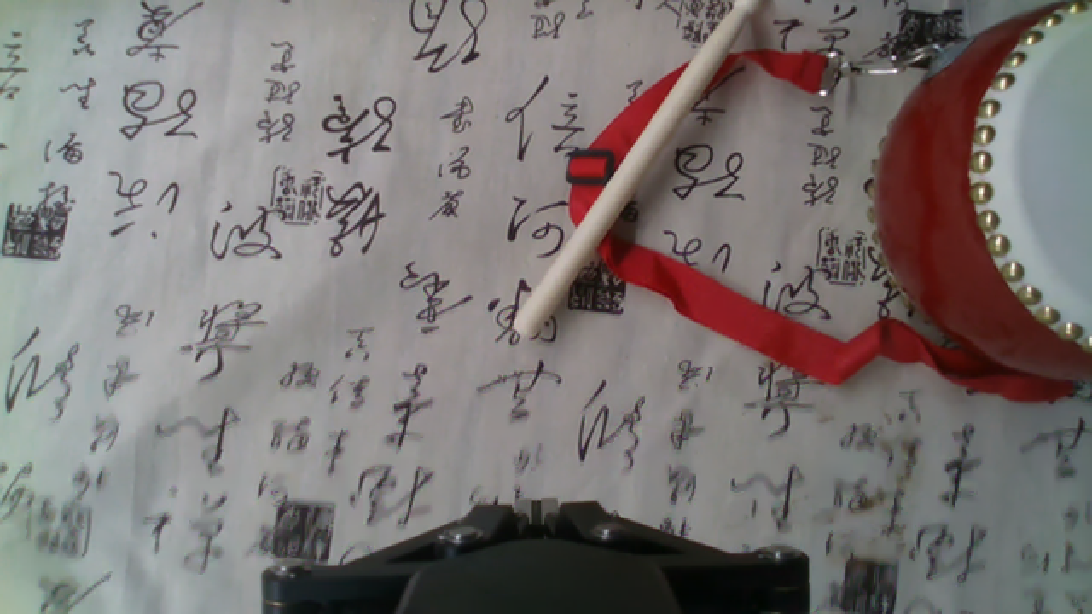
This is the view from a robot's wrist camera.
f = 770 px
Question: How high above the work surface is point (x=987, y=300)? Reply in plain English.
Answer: It's 8.8 centimetres up.

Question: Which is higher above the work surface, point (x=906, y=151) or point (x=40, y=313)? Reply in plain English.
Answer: Point (x=906, y=151) is higher.

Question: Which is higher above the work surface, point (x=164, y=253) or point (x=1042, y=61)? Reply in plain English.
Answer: It's point (x=1042, y=61).

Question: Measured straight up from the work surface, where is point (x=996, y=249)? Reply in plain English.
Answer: Its height is 10.6 centimetres.

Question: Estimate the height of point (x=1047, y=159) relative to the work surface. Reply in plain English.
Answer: Its height is 11.6 centimetres.

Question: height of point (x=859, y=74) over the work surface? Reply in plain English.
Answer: It's 1.7 centimetres up.

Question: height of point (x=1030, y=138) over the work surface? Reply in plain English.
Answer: It's 11.6 centimetres up.

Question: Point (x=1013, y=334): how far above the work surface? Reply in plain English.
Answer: Its height is 8.4 centimetres.

